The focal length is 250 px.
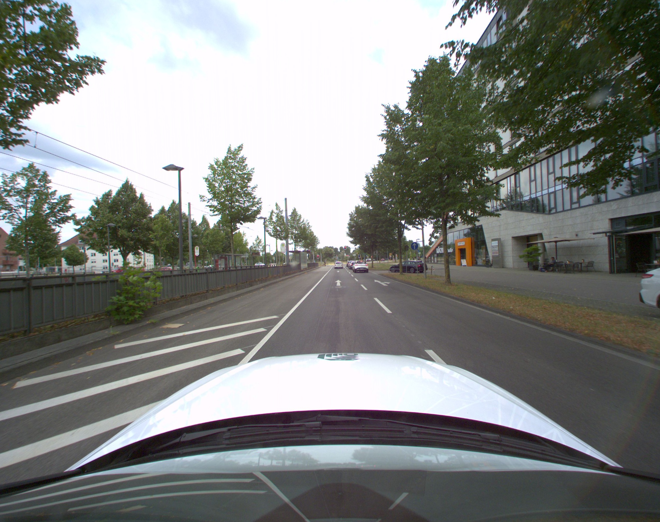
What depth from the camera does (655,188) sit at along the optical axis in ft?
49.6

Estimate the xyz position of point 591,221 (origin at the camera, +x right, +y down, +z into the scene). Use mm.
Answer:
(19174, -2791, 18433)

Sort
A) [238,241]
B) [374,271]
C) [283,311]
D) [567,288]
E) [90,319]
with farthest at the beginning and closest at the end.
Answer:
[238,241]
[374,271]
[567,288]
[283,311]
[90,319]

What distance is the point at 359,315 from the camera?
270 inches

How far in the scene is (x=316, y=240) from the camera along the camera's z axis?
4384cm

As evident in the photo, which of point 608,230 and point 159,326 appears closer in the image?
point 159,326

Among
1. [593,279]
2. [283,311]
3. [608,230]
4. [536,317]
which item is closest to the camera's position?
[536,317]

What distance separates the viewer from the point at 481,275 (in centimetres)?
2154

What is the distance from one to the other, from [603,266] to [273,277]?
24220 mm

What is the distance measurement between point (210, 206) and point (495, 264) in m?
30.0

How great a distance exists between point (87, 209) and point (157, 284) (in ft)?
128

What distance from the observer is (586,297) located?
969cm

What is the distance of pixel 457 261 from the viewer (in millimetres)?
38444

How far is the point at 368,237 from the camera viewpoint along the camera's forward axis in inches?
1729

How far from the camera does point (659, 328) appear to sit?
479 cm

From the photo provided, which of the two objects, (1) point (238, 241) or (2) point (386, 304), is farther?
(1) point (238, 241)

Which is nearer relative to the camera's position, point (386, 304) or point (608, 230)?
point (386, 304)

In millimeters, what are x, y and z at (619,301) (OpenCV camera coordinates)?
(9877, 1420, 8551)

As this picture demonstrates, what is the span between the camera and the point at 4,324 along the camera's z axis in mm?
3910

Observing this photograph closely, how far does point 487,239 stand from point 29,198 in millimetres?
40468

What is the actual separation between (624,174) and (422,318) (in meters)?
5.41

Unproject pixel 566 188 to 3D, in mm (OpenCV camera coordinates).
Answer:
(5606, -1678, 5969)

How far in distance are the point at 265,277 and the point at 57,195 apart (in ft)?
40.9
